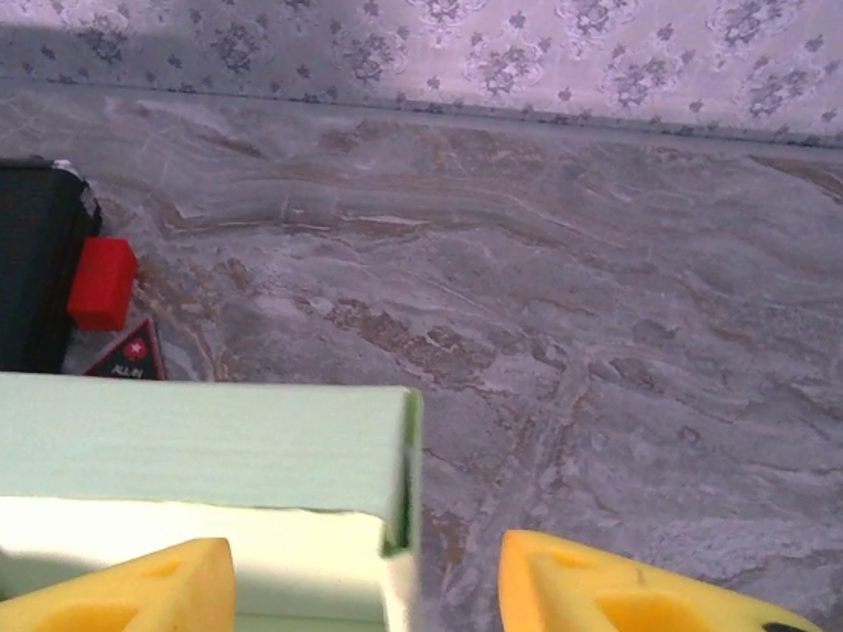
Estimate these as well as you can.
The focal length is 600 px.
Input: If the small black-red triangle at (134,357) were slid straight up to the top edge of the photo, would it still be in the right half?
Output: No
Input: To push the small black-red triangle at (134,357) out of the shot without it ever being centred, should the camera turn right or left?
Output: Right
